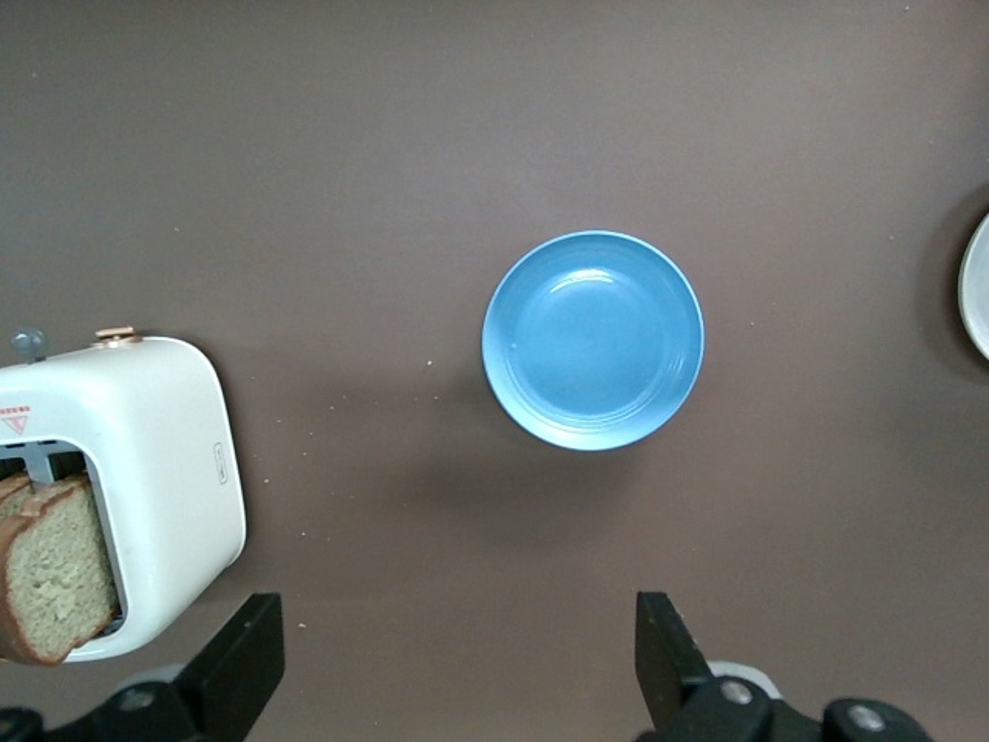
Looking through the wrist camera, the vertical separation between the gripper's forward line and the blue plate @ 592,340 is 6.1 centimetres up.
Looking through the wrist camera, the vertical separation between the gripper's forward line and the toaster @ 129,408 is 1.7 centimetres up.
The side of the gripper that the toaster @ 129,408 is on is the left.
Moving straight along its axis, the tool tip reaches the level of the bread slice @ 56,575 after 21.8 centimetres.
The gripper's remaining advance to be level with the blue plate @ 592,340 is 39.8 centimetres.
The gripper's remaining advance to be level with the toaster @ 129,408 is 26.2 centimetres.
